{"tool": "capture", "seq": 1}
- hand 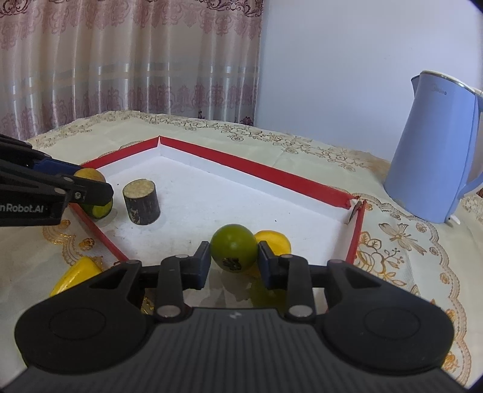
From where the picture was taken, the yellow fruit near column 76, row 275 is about 12.5 centimetres away.
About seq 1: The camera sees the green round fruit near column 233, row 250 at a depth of 13.1 centimetres.
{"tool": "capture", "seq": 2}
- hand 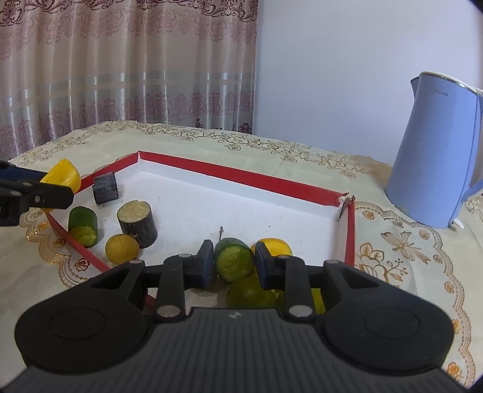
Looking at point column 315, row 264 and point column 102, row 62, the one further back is point column 102, row 62.
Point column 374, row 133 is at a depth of 83.6 centimetres.
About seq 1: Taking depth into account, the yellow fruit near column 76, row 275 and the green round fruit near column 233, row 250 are 11.8 centimetres apart.
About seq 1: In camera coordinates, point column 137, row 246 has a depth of 19.0 centimetres.
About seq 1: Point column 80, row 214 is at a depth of 18.8 centimetres.
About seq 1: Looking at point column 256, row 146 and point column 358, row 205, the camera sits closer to point column 358, row 205.
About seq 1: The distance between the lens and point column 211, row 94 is 113.1 centimetres.
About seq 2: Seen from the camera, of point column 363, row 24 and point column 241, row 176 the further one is point column 363, row 24.
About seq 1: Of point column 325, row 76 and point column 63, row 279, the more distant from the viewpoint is point column 325, row 76.
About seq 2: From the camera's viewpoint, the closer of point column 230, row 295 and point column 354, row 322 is point column 354, row 322.
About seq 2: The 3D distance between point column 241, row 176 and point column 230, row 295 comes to 17.5 centimetres.
